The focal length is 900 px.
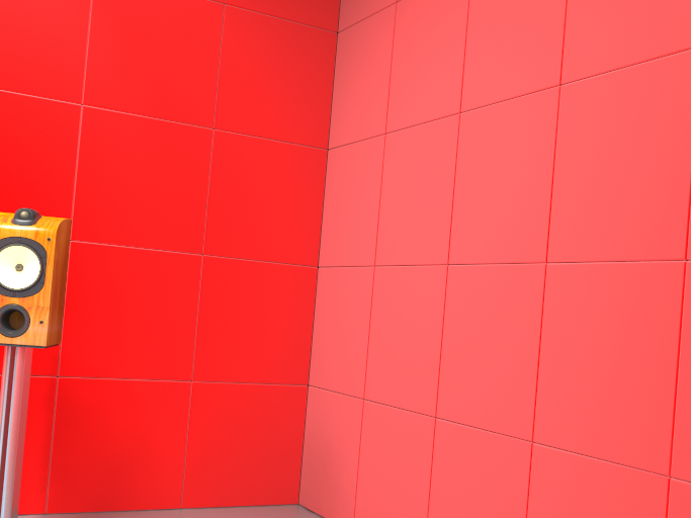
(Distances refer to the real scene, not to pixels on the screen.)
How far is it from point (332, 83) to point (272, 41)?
0.30 m

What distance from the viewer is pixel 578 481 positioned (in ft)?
7.41

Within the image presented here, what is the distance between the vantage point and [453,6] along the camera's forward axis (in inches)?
120

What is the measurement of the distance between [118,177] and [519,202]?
5.25 feet

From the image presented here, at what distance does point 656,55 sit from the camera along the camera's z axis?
218cm

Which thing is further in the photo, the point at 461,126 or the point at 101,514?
the point at 101,514

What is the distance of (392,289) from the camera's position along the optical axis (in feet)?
10.6

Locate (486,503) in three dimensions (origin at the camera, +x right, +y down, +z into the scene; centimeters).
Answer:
(41, 72, 260)

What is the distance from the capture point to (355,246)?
3519 mm

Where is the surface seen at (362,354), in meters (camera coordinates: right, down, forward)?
(0.07, 0.36, 3.38)

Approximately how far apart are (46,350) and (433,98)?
5.43ft

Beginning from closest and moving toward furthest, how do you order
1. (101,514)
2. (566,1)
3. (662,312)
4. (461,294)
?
(662,312)
(566,1)
(461,294)
(101,514)

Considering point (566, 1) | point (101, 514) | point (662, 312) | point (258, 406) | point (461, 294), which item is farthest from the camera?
point (258, 406)

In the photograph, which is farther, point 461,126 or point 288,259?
point 288,259

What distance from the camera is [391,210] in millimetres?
3294

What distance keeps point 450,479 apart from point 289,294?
1246 mm

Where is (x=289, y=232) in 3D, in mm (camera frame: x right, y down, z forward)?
(-229, -110, 3751)

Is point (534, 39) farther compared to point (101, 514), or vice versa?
point (101, 514)

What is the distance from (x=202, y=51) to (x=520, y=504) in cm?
215

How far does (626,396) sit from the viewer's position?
214 centimetres

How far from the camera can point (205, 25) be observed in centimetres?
361

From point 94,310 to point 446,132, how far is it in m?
1.46

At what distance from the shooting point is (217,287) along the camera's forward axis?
3.61 m
